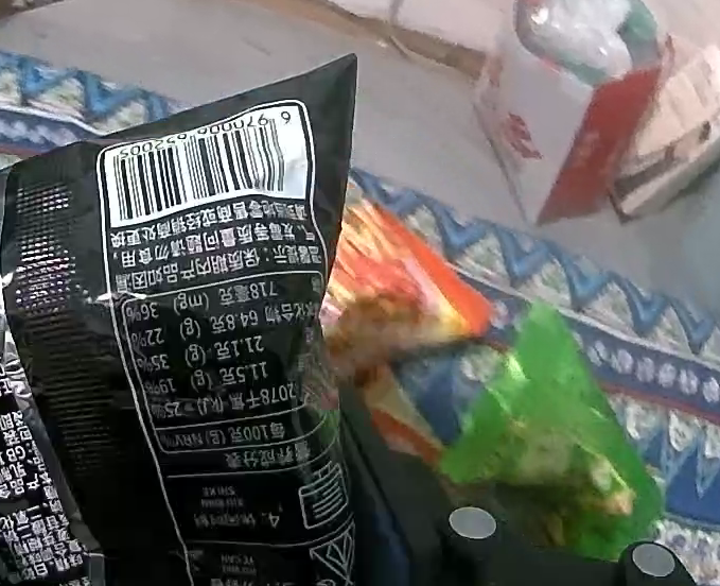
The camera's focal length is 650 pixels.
Out of the surface at (598, 217) and the surface at (223, 352), closest to the camera is the surface at (223, 352).
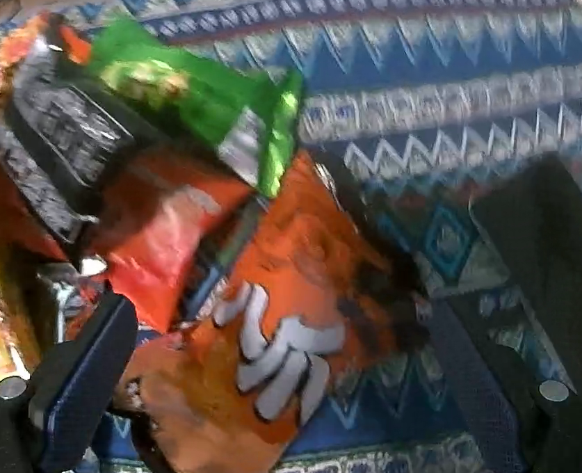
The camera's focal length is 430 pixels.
Out of the surface at (400, 47) and the surface at (69, 238), closest to the camera is the surface at (69, 238).
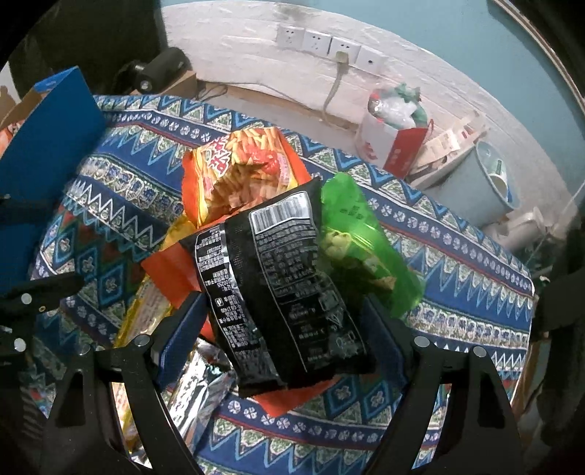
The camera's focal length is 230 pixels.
Out of the surface at (230, 300) and the surface at (342, 400), closest to the camera is the surface at (230, 300).
